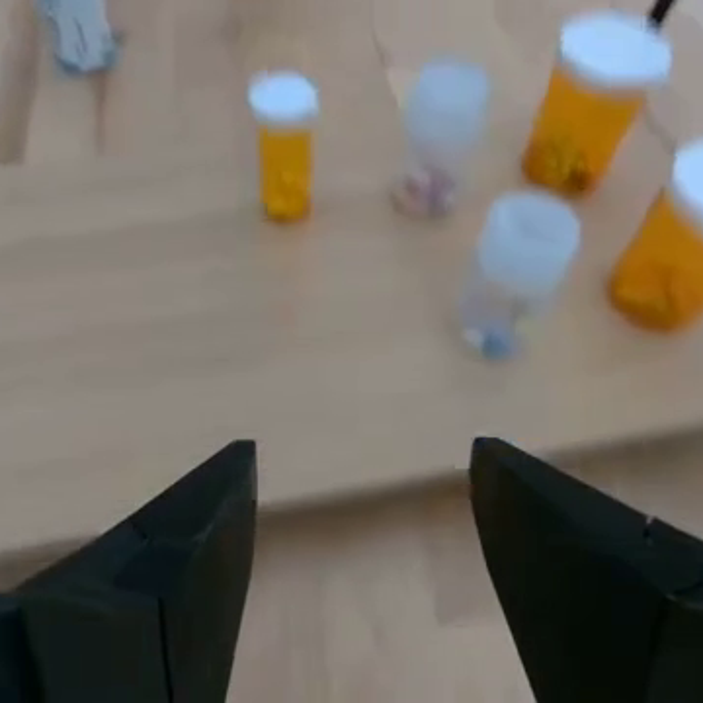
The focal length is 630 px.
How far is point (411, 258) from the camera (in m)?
0.28
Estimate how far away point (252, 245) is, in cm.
28.7
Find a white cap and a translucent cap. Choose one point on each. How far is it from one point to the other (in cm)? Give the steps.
White cap: at (614, 47), depth ≈ 25.5 cm
Translucent cap: at (530, 235), depth ≈ 21.0 cm
Offset across the image ≈ 9.9 cm
Depth offset = 25.5 - 21.0 = 4.5 cm
Total distance = sqrt(offset across the image^2 + depth offset^2) = sqrt(9.9^2 + 4.5^2) = 10.9 cm
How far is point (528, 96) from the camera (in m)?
0.41
